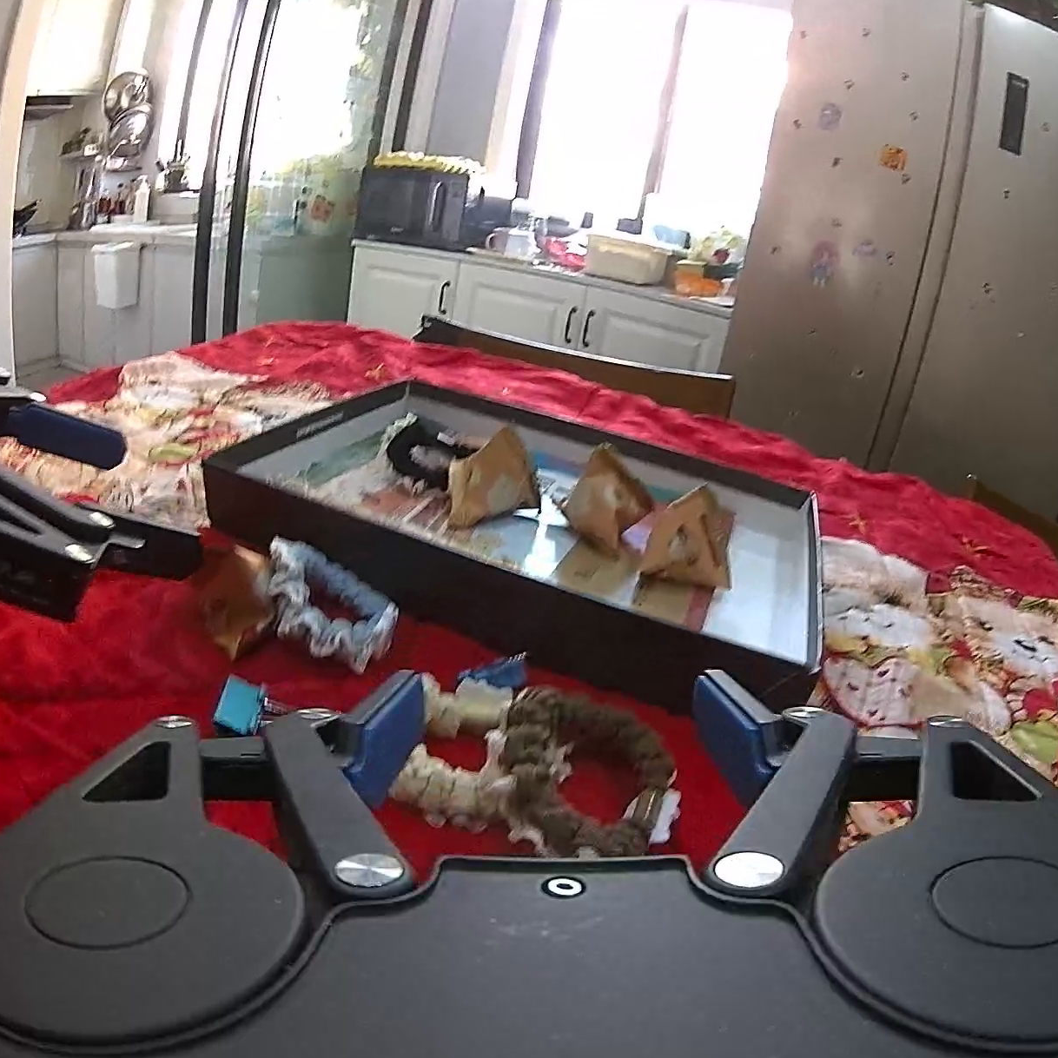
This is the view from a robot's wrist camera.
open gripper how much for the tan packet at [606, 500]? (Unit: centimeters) about 4.1 cm
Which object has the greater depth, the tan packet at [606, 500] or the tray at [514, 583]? the tan packet
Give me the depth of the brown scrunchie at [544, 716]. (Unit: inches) about 8.3 in
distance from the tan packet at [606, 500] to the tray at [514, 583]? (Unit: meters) about 0.111 m
